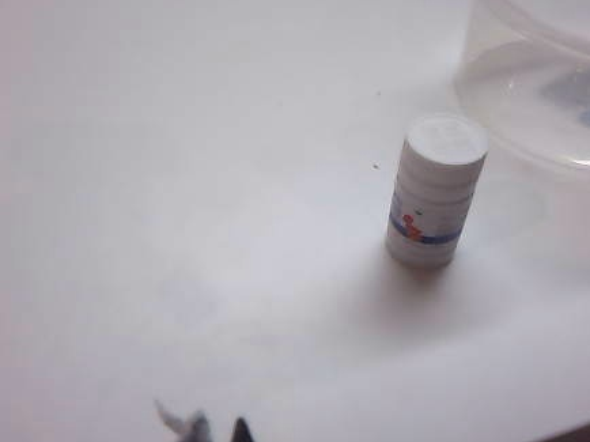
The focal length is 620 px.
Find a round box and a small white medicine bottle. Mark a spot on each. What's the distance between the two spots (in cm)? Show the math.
Round box: pixel (583, 51), depth ≈ 28.5 cm
Small white medicine bottle: pixel (435, 189), depth ≈ 24.0 cm
Gap across the image ≈ 10.1 cm
Depth gap = 28.5 − 24.0 = 4.5 cm
Total distance = √(gap across the image² + depth gap²) = √(10.1² + 4.5²) = 11.1 cm
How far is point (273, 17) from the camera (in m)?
0.425
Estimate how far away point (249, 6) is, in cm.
43.5
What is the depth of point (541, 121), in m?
0.348
